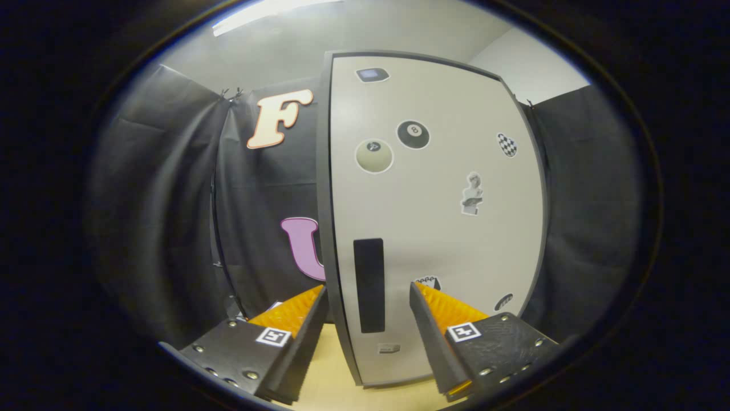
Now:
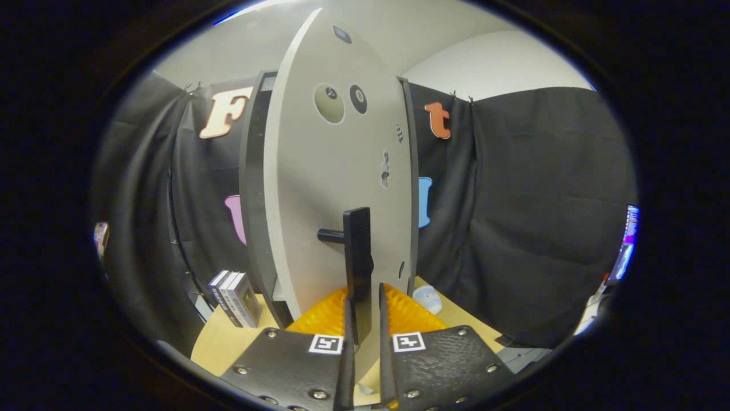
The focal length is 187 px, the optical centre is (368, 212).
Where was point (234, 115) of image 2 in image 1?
[286, 122]
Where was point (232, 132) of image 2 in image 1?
[287, 141]
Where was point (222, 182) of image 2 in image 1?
[278, 201]
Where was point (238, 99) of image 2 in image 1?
[289, 104]
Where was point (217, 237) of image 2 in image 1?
[271, 263]
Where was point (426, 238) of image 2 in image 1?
hidden
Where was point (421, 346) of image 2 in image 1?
on the gripper
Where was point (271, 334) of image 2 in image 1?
on the gripper
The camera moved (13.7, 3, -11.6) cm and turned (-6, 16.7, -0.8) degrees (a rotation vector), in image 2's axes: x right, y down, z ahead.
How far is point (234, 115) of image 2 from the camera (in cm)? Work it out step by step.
Same point in image 1: (286, 122)
Lens distortion: too large to triangulate
Estimated depth ≈ 56.7 cm
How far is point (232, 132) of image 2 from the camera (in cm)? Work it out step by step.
Same point in image 1: (287, 141)
Lens distortion: too large to triangulate
Estimated depth ≈ 58.5 cm
